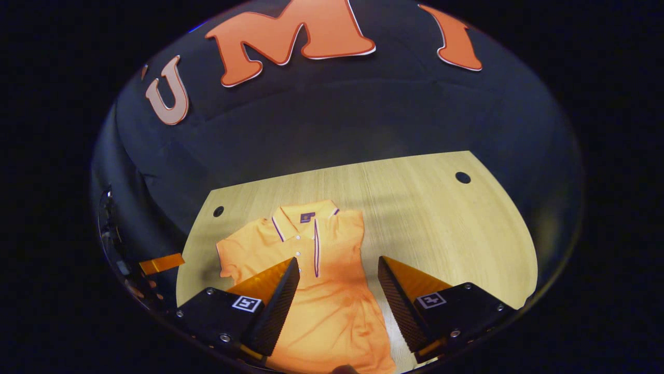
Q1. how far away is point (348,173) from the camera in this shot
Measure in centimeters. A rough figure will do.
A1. 50 centimeters

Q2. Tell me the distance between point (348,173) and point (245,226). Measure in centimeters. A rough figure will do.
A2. 35 centimeters

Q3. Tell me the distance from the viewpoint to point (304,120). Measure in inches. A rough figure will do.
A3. 15 inches

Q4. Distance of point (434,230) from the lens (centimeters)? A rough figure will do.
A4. 30 centimeters

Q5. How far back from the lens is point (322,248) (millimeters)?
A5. 322 millimeters

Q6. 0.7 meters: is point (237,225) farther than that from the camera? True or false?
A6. false

